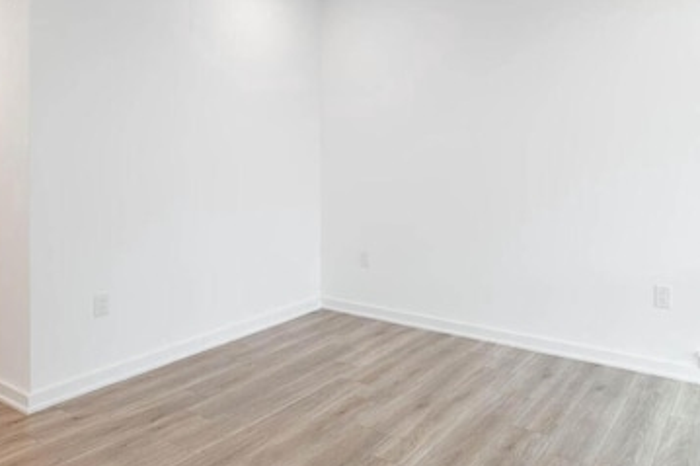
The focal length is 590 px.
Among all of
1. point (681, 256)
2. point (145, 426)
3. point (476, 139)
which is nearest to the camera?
point (145, 426)

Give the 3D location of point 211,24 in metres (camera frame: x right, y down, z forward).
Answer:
(-0.95, -1.43, 3.89)

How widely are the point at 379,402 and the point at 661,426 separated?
138cm

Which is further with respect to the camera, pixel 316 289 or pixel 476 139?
pixel 316 289

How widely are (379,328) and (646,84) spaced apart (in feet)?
8.11

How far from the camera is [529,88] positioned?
153 inches

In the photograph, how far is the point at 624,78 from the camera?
353 cm

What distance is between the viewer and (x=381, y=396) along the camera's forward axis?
130 inches

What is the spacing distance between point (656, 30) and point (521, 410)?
2315 mm

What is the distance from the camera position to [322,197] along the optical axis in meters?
5.04

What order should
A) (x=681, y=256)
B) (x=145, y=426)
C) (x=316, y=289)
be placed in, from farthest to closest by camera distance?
(x=316, y=289) → (x=681, y=256) → (x=145, y=426)

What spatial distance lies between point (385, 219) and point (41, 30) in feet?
8.88

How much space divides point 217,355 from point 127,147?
57.4 inches

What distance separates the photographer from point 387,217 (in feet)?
15.3

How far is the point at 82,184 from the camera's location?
326 centimetres

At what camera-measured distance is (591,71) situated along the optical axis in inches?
143

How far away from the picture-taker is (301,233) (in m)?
4.87

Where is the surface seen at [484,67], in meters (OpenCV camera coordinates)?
(0.95, -1.17, 4.05)

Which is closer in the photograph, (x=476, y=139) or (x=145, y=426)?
(x=145, y=426)

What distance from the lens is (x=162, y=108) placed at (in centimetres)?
364

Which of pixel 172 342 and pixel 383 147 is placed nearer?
pixel 172 342

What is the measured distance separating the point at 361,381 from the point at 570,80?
2.29 metres

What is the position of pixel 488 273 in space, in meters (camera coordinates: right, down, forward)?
(0.98, 0.28, 4.21)
